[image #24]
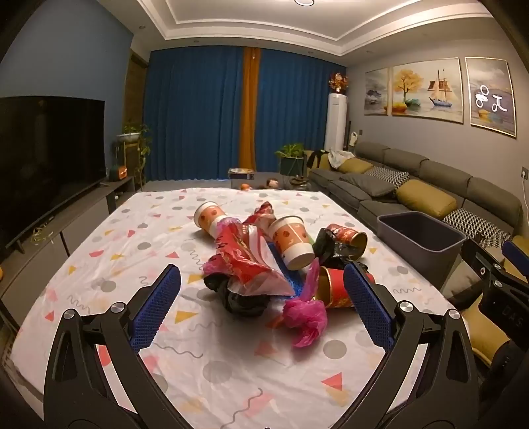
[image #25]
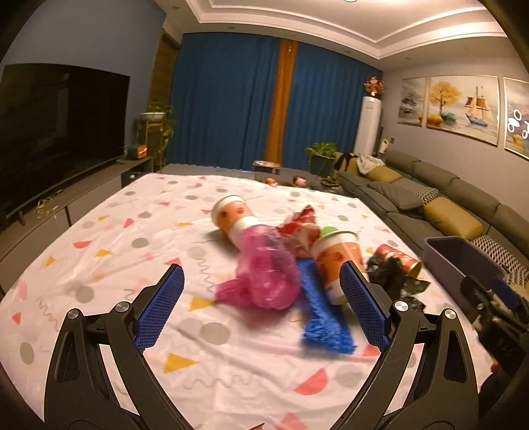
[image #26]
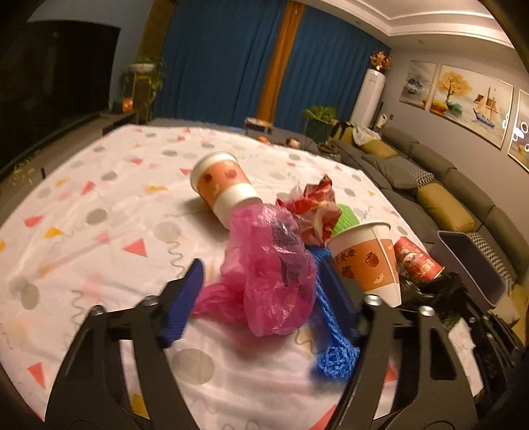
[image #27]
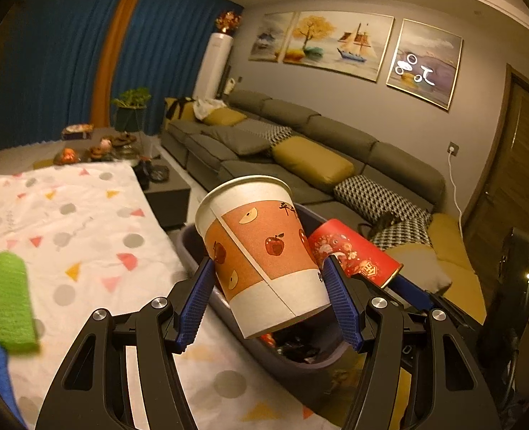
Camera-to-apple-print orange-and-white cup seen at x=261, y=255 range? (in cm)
10.2
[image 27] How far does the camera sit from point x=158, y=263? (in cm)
25.8
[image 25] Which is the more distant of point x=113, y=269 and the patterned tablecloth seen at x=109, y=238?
patterned tablecloth seen at x=109, y=238
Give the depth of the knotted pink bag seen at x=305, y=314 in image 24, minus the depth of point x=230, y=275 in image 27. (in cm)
11.5
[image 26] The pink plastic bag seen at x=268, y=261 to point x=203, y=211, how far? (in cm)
15.4
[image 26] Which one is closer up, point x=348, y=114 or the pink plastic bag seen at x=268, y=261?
pink plastic bag seen at x=268, y=261
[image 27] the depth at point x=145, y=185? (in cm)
83.5
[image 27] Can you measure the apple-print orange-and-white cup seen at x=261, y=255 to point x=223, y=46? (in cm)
335.2
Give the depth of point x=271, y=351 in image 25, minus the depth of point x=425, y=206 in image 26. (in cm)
-120.2
